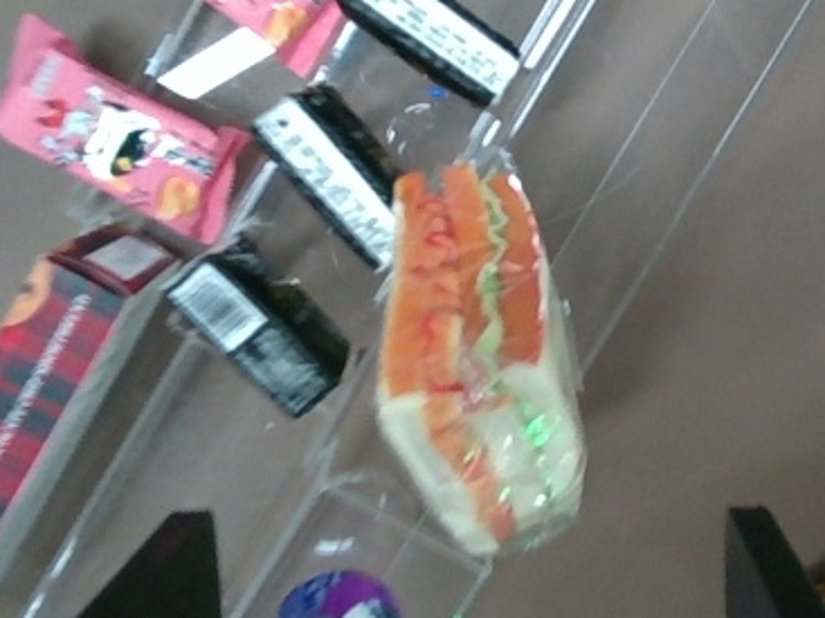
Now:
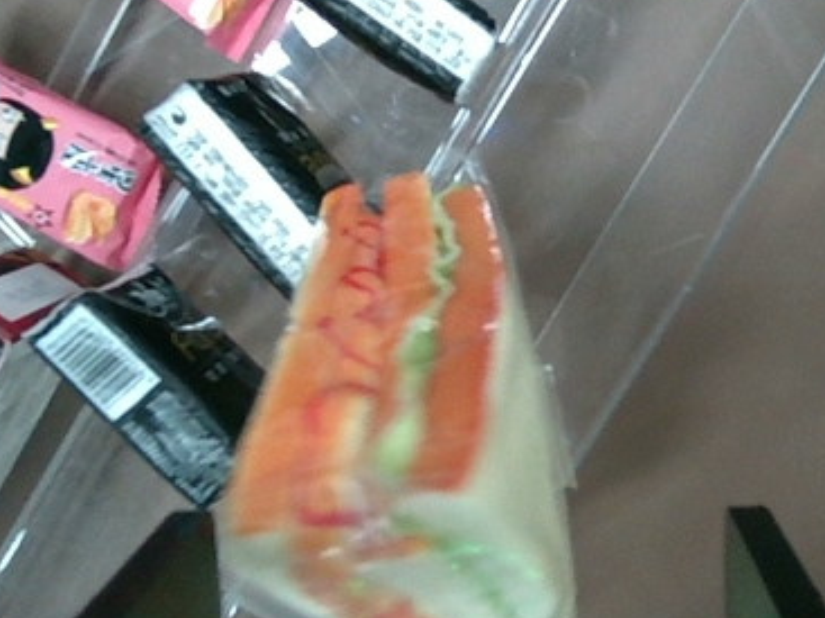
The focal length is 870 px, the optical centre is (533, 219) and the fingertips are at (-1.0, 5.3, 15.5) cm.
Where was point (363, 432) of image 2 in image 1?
[461, 335]
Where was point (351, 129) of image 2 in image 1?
[393, 126]
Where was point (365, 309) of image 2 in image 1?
[446, 259]
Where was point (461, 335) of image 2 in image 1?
[518, 275]
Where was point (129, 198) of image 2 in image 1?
[208, 182]
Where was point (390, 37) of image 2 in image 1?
[441, 62]
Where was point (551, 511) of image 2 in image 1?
[573, 401]
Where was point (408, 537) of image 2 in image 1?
[498, 395]
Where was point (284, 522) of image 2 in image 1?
[420, 388]
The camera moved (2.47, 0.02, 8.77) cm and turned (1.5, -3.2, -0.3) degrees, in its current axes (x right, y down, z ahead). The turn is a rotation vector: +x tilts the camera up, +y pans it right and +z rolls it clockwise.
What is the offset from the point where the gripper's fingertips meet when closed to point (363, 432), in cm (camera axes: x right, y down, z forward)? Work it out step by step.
Same point in image 1: (461, 335)
Lens distortion: small
With the camera's turn undone = (461, 335) rotated by (-1.5, 3.2, 0.3) degrees = (509, 358)
Shift in x = 509 - 363 = 146 px
Pixels from centre = 509 - 533 = -24 px
Depth = (focal length × move right - pixels from centre × move ahead) / shift = (870 × 2.47 - (-24) × 8.77) / 146 = (2148.9 - (-210.48)) / 146 = 2359.38 / 146 = 16.2 cm
Right of the camera = (x - centre x) × depth / focal length = (363 - 533) × 16.2 / 870 = -3.2 cm
Down from the camera = (y - centre y) × depth / focal length = (432 - 219) × 16.2 / 870 = 4.0 cm
From the fingertips = (right, down, depth) - fingertips = (-3.2, 4.0, 16.2) - (-1.0, 5.3, 15.5) = (-2.2, -1.3, 0.7) cm
Between the fingers? maybe
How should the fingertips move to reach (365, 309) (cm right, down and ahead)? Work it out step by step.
Same point in image 1: (446, 259)
Lens distortion: small
With the camera's turn undone = (446, 259) rotated by (-1.5, 3.2, 0.3) degrees = (494, 281)
Shift in x = 494 - 365 = 129 px
Pixels from centre = 494 - 533 = -39 px
Depth = (focal length × move right - pixels from centre × move ahead) / shift = (870 × 2.47 - (-39) × 8.77) / 129 = (2148.9 - (-342.03)) / 129 = 2490.93 / 129 = 19.3 cm
Right of the camera = (x - centre x) × depth / focal length = (365 - 533) × 19.3 / 870 = -3.7 cm
Down from the camera = (y - centre y) × depth / focal length = (309 - 219) × 19.3 / 870 = 2.0 cm
From the fingertips = (right, down, depth) - fingertips = (-3.7, 2.0, 19.3) - (-1.0, 5.3, 15.5) = (-2.7, -3.3, 3.8) cm
Between the fingers? no
